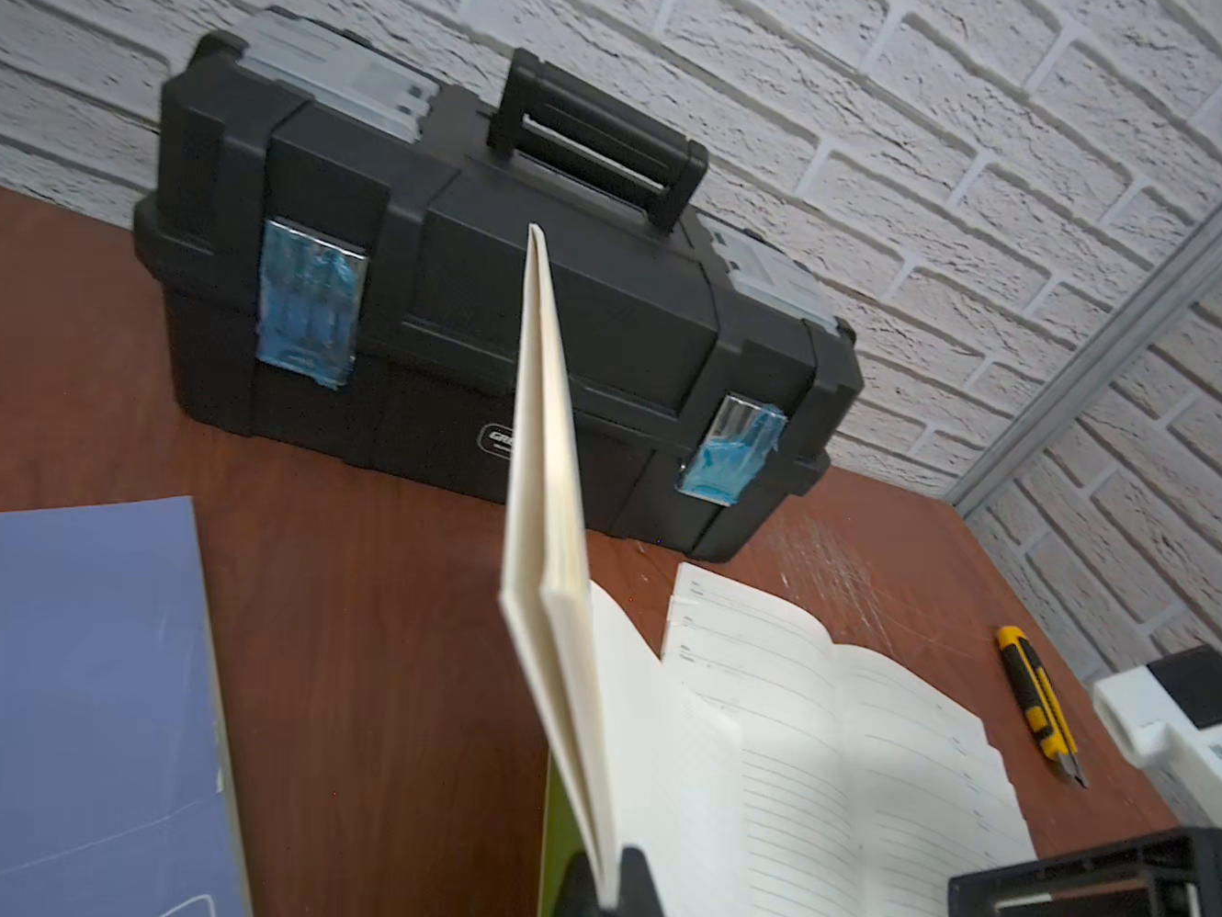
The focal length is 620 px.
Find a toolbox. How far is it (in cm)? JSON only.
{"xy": [349, 197], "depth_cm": 29.0}
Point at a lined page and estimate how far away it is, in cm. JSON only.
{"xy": [747, 649], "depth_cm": 42.8}
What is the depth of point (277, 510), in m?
0.353
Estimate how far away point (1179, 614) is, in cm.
61.0
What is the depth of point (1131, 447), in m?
0.682
